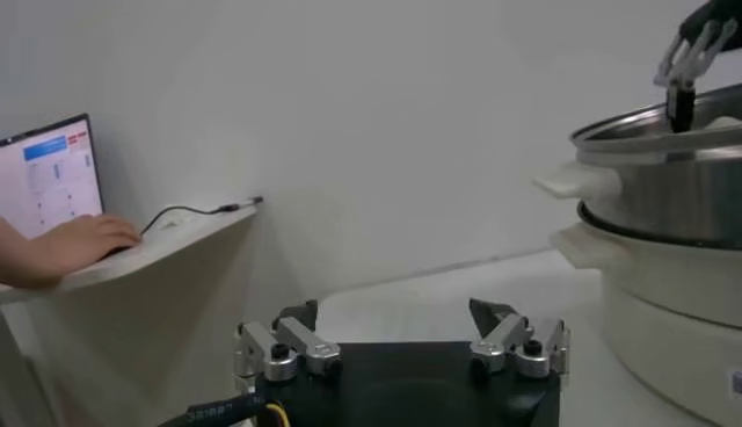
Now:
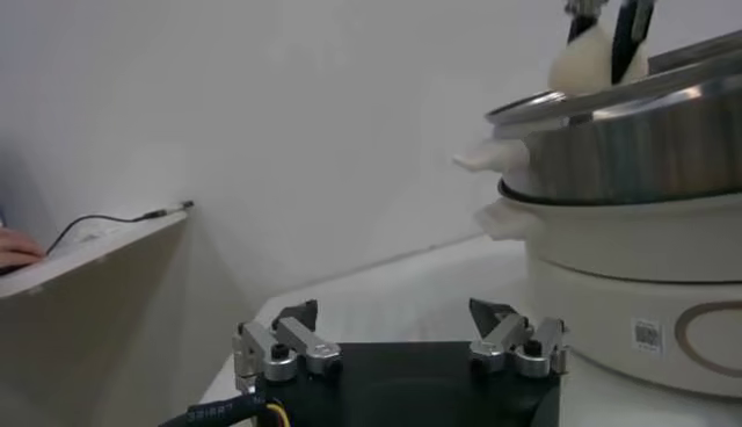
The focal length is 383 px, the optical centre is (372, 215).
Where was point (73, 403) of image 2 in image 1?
[146, 372]
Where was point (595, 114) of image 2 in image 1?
[698, 153]
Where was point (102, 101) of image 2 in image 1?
[189, 101]
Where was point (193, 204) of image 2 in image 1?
[262, 200]
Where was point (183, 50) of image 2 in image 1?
[264, 56]
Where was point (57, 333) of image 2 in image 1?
[136, 309]
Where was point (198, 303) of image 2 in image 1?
[261, 294]
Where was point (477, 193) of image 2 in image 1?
[543, 207]
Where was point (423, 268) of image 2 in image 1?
[483, 280]
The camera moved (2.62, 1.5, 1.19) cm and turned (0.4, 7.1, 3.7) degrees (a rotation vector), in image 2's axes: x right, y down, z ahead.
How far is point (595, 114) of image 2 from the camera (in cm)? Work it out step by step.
In image 1: (698, 153)
Lens distortion: small
Corrected for the turn = (698, 153) rotated by (-0.4, -7.1, -3.7) degrees = (619, 143)
Parallax in y = 143 - 114 = 29 px
Pixels from centre = 143 - 215 = -72 px
Depth = (focal length * move down - pixels from centre * move ahead) / parallax = (383 * 1.5 - (-72) * 1.19) / 29 = (574.5 - (-85.68)) / 29 = 660.18 / 29 = 22.8 cm
